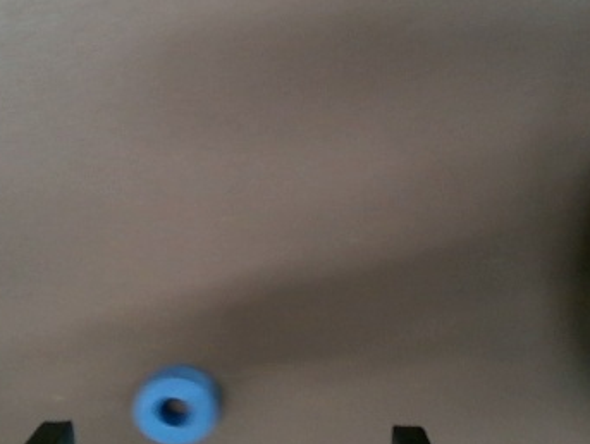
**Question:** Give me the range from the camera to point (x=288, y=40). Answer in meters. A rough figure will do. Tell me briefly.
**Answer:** The distance from the camera to point (x=288, y=40) is 0.18 meters.

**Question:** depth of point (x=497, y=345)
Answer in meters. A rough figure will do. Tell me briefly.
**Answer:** Point (x=497, y=345) is at a depth of 0.22 meters.

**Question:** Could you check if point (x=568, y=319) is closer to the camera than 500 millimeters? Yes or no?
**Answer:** yes

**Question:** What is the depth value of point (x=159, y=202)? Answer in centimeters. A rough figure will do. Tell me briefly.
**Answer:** The camera sees point (x=159, y=202) at a depth of 20 centimeters.

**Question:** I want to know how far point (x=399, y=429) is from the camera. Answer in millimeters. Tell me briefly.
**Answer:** The camera is separated from point (x=399, y=429) by 147 millimeters.

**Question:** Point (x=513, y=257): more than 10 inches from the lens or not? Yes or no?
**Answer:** no

